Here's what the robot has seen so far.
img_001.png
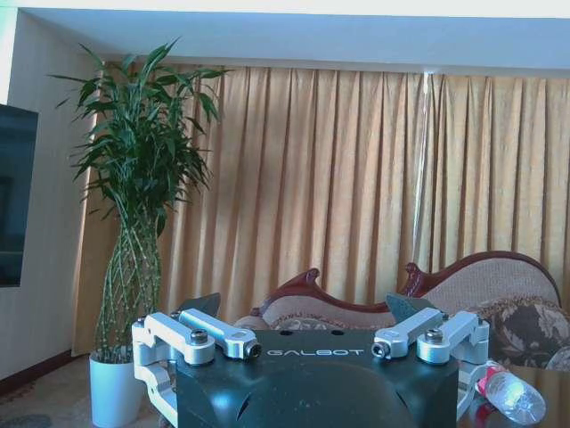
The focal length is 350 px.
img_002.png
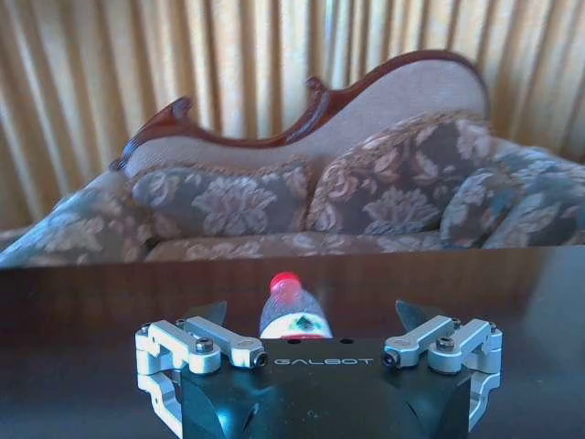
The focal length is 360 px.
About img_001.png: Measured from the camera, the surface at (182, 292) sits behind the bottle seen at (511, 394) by 2.08 meters.
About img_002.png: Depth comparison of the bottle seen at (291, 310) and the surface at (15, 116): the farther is the surface at (15, 116).
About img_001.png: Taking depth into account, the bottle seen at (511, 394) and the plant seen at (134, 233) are 1.87 meters apart.
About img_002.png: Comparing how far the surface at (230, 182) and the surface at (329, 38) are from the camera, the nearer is the surface at (230, 182).
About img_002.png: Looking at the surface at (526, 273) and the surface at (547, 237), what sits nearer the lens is the surface at (526, 273).
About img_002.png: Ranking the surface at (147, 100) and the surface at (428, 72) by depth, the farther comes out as the surface at (147, 100).
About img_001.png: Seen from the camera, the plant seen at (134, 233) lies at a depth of 1.96 meters.
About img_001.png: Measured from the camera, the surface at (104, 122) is 1.89 meters away.
